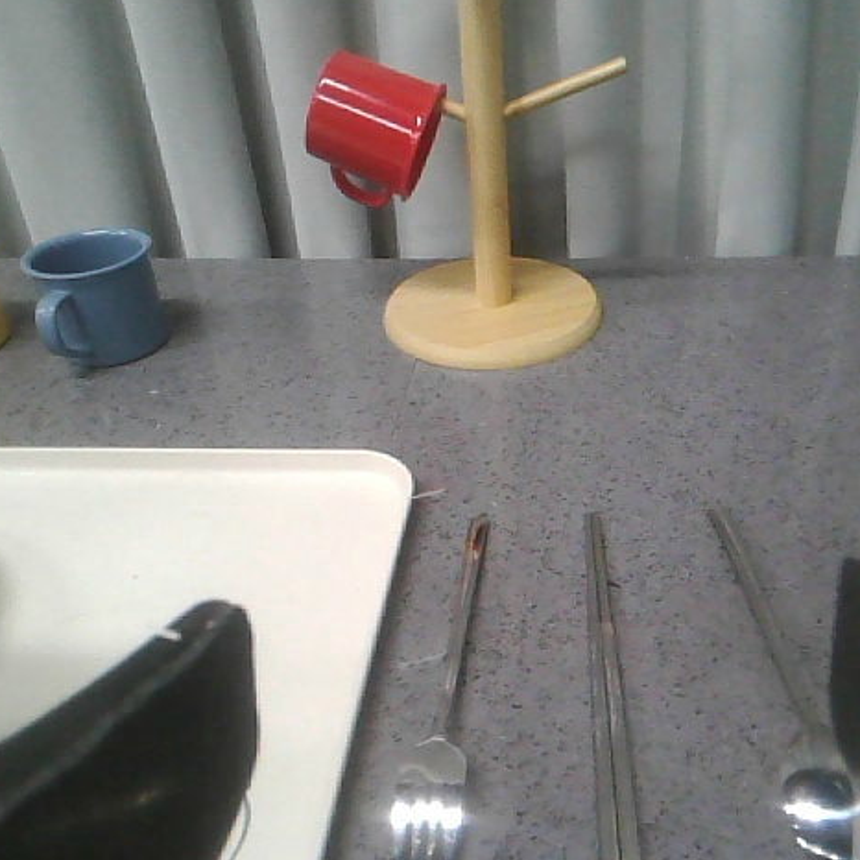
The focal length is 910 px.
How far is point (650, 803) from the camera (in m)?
0.323
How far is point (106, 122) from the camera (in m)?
0.715
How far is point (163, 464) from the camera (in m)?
0.489
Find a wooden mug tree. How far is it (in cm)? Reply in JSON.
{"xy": [493, 310], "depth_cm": 61.6}
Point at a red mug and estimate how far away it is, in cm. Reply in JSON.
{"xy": [375, 117], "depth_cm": 54.6}
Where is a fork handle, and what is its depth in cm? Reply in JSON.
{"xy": [477, 532], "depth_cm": 44.4}
